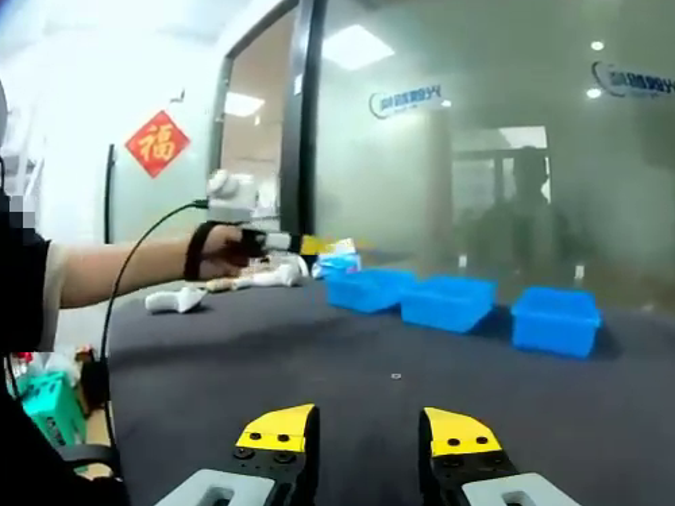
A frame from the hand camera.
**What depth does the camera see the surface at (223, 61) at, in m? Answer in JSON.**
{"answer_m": 1.632}

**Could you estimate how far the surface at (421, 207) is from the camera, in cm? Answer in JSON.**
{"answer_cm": 72.4}

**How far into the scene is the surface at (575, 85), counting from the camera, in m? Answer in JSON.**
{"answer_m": 0.387}

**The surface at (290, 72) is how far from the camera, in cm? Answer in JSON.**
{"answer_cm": 102.4}

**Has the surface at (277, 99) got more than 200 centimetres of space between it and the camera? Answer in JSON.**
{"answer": false}

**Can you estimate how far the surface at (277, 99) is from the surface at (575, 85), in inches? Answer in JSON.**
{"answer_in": 51.8}

